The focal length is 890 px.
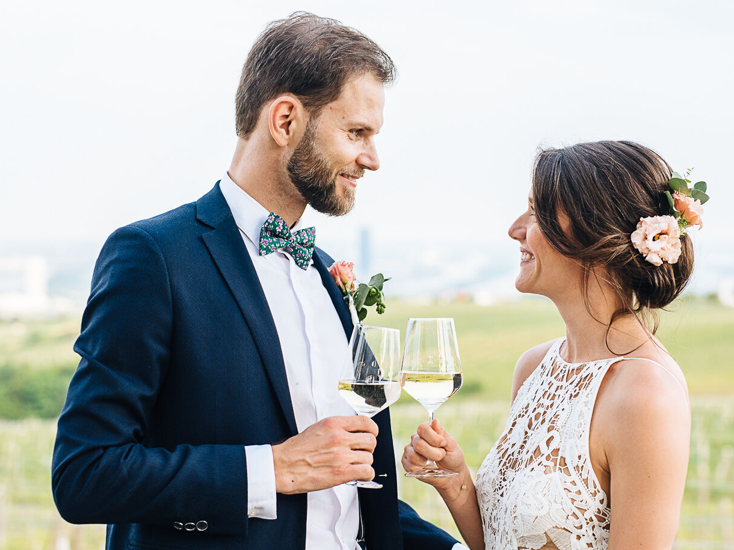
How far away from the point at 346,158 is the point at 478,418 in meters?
18.2

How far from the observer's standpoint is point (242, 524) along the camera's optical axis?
6.12 feet

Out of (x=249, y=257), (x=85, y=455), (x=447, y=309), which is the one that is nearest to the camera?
(x=85, y=455)

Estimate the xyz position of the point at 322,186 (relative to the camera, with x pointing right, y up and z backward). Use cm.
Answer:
(-11, 22, -222)

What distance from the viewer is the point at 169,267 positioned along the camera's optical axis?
1968 mm

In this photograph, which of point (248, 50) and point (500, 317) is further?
point (500, 317)

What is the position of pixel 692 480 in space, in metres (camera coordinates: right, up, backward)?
(6.03, -3.81, -16.10)

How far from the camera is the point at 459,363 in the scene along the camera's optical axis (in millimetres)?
1884

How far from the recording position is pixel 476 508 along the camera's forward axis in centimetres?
223

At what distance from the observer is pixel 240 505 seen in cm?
185

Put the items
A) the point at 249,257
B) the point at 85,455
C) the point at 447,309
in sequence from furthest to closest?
the point at 447,309
the point at 249,257
the point at 85,455

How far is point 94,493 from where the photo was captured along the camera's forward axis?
1.78 m

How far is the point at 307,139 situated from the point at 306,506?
0.88 meters

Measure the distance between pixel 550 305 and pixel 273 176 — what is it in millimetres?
46869

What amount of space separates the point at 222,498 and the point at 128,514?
0.61ft

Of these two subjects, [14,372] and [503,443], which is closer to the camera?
[503,443]

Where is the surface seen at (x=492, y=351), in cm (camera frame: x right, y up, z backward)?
(499, -303, -3517)

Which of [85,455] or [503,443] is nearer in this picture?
[85,455]

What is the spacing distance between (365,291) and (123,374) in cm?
66

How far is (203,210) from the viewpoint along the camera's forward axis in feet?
7.08

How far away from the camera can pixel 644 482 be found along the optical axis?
1726 mm

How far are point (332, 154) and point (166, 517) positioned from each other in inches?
36.6

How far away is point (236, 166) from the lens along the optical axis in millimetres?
2326
